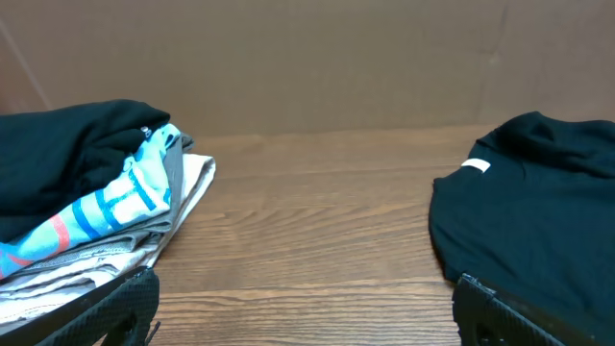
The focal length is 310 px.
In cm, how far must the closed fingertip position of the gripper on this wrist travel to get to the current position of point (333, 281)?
21.9

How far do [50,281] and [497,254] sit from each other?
43.3 cm

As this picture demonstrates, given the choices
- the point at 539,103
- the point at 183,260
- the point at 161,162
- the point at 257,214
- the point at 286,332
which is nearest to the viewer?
the point at 286,332

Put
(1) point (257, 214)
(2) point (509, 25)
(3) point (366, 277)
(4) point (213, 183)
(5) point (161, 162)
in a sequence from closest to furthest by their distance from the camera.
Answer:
(3) point (366, 277) → (5) point (161, 162) → (1) point (257, 214) → (4) point (213, 183) → (2) point (509, 25)

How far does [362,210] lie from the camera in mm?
397

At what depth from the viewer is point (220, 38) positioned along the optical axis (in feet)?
1.691

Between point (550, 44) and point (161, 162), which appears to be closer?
point (161, 162)

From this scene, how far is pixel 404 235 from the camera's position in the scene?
0.355 m

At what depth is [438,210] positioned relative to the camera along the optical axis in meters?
0.384

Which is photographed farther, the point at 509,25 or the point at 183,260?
the point at 509,25

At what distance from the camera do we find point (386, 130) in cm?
61.5

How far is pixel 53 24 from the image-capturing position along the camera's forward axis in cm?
49.3

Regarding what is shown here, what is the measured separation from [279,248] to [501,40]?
52.5 centimetres

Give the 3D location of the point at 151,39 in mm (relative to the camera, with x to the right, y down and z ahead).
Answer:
(-261, -222, 511)

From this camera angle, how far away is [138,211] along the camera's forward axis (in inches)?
11.57

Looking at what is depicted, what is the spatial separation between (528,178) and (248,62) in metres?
0.474

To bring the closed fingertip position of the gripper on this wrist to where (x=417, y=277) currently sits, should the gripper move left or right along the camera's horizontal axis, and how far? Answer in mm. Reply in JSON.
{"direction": "right", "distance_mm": 107}

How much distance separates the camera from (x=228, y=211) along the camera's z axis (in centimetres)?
40.3

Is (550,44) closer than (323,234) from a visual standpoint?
No

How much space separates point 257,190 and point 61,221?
0.735ft

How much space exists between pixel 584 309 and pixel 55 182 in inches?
19.45

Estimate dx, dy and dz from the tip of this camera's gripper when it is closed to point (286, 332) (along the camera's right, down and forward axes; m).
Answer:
(-0.018, 0.097, 0.163)

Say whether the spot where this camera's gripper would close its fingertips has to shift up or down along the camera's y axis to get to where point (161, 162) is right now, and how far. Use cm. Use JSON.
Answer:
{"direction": "up", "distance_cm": 4.7}

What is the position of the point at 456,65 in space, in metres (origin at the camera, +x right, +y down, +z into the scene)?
(0.268, -0.197, 0.562)

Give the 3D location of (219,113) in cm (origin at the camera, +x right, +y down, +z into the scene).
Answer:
(-16.9, -11.4, 58.9)

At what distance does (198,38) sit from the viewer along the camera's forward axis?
51.4 centimetres

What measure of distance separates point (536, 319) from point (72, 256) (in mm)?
352
